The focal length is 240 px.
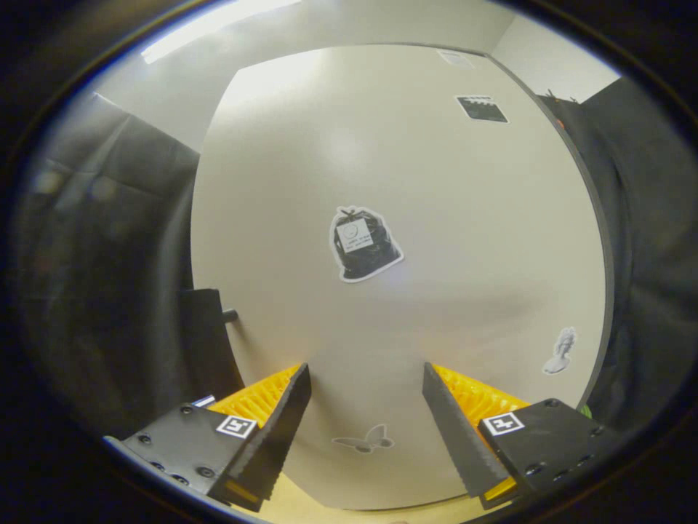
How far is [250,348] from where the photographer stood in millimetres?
148

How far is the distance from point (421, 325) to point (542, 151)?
0.644 ft

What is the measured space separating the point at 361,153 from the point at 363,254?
84 millimetres

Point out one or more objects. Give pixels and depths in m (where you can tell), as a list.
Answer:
- dark rectangular sticker [480,108]
- white wall [155,108]
- small grey figure sticker [561,351]
- black bag-shaped sticker [363,244]: 0.144 m
- faint butterfly sticker [367,443]: 0.125 m
- short dark knob [229,316]

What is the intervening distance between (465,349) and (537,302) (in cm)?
6.3

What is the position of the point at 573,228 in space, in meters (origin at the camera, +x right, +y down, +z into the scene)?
(0.169, -0.032, 0.120)

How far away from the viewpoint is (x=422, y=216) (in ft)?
0.46

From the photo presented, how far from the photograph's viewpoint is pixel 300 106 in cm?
17.2

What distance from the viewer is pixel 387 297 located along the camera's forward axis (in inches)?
5.42

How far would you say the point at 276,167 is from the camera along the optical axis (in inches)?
6.42

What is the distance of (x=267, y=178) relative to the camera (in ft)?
0.53

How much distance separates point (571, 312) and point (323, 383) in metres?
0.19

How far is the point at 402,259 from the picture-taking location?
0.457ft

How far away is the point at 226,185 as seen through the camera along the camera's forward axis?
16.9cm

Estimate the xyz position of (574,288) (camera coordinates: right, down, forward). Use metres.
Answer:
(0.164, 0.020, 0.114)
